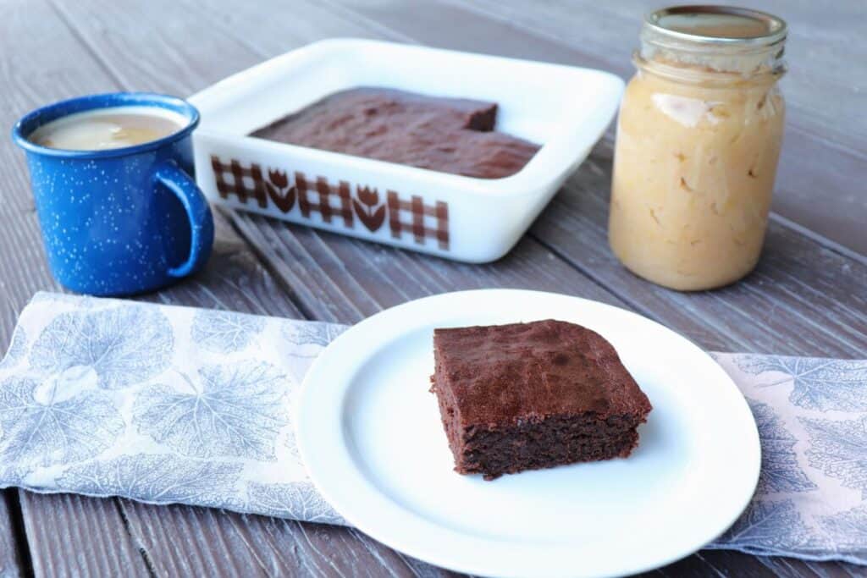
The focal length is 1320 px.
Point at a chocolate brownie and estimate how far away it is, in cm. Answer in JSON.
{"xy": [406, 132], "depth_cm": 70.1}
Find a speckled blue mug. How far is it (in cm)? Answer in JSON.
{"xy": [118, 202], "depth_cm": 59.7}
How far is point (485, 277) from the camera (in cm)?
64.3
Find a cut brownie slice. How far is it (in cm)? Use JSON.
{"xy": [533, 396], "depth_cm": 49.7}
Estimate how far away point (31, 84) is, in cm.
86.4
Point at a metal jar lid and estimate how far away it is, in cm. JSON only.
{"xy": [717, 26], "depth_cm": 58.7}
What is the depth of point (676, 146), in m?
0.60
